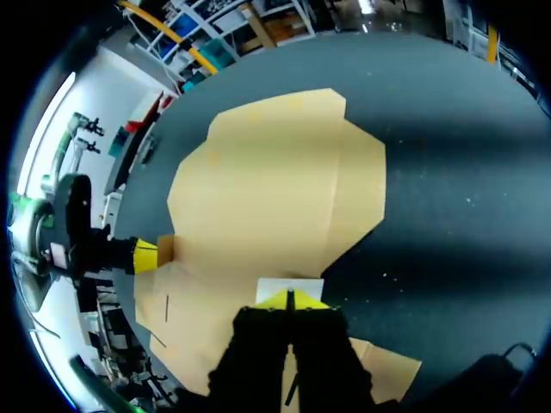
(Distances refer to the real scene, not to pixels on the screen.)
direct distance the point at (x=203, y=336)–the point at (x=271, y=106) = 27 cm
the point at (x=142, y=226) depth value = 27 cm
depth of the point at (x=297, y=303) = 9 cm
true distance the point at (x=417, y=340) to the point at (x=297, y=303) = 9 cm
